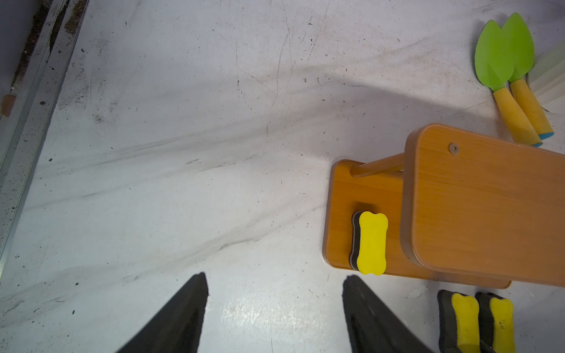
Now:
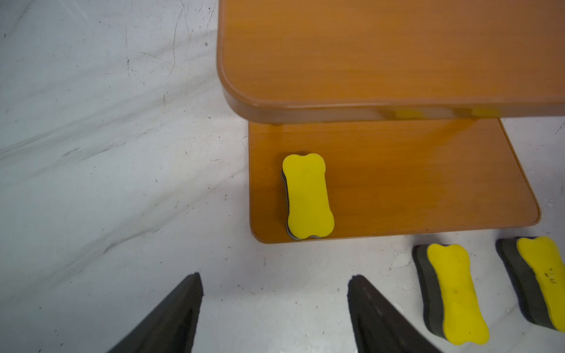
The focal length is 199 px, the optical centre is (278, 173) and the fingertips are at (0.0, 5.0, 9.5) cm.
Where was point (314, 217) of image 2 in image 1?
[374, 261]
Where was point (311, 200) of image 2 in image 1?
[375, 249]
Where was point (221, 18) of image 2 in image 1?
[414, 202]
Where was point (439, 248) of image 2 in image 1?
[460, 297]
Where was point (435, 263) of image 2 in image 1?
[456, 307]
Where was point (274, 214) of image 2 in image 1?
[342, 248]
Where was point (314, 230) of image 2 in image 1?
[372, 270]
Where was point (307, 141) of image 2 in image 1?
[374, 196]
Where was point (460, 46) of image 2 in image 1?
[537, 247]
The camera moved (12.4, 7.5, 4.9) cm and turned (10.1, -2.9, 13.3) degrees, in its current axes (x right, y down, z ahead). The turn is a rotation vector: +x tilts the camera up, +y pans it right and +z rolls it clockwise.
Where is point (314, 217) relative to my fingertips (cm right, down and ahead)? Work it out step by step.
Match in image 1: (374, 261)
Lens distortion: small
With the camera's turn undone = (374, 261) rotated by (-10.1, 2.9, -13.3) degrees = (421, 280)
Shift in x = 421 - 314 = 107 px
Pixels from centre = 421 - 278 = 143 px
Depth = (focal length * move right - pixels from centre * move ahead) / shift = (199 * 12.4 - 143 * 4.9) / 107 = (2467.6 - 700.7) / 107 = 1766.9 / 107 = 16.5 cm
Right of the camera: about 3.0 cm
Down from the camera: about 3.4 cm
Offset = (right, down, depth) - fingertips = (3.0, 3.4, 16.5) - (0.0, 5.0, 9.5) = (3.0, -1.6, 7.0) cm
Is that point where the fingertips would close? no
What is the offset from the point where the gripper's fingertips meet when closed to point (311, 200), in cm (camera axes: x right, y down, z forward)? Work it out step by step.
Match in image 1: (375, 249)
Lens distortion: small
With the camera's turn undone = (375, 249) rotated by (-10.1, 2.9, -13.3) degrees = (417, 266)
Shift in x = 417 - 311 = 106 px
Pixels from centre = 417 - 278 = 139 px
Depth = (focal length * move right - pixels from centre * move ahead) / shift = (199 * 12.4 - 139 * 4.9) / 106 = (2467.6 - 681.1) / 106 = 1786.5 / 106 = 16.9 cm
Right of the camera: about 2.8 cm
Down from the camera: about 2.1 cm
Offset = (right, down, depth) - fingertips = (2.8, 2.1, 16.9) - (0.0, 5.0, 9.5) = (2.8, -2.9, 7.4) cm
Is that point where the fingertips would close? no
